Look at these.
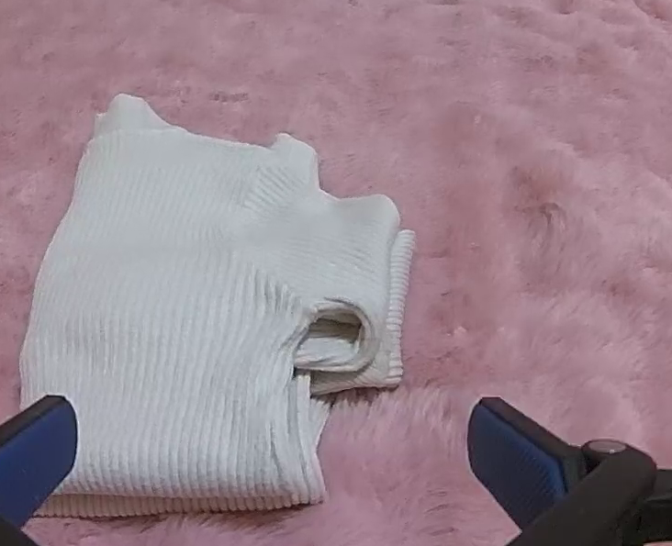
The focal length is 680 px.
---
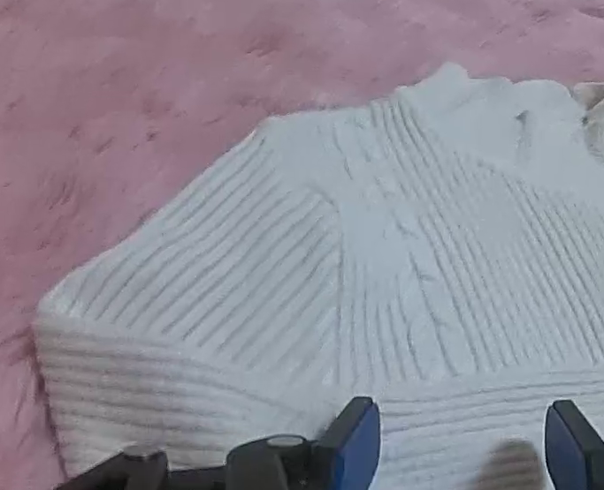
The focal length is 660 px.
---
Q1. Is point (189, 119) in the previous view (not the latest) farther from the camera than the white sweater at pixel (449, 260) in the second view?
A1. Yep

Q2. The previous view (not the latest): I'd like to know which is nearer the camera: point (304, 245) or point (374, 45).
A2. Point (304, 245)

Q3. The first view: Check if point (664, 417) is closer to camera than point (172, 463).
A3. Nope

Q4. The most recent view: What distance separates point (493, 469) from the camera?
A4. Around 0.166 m

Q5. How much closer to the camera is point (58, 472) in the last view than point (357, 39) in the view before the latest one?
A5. 0.491 m

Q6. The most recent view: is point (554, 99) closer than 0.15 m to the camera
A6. Nope

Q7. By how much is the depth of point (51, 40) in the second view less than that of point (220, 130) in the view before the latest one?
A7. 0.244 m

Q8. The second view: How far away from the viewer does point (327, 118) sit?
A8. Around 0.265 m

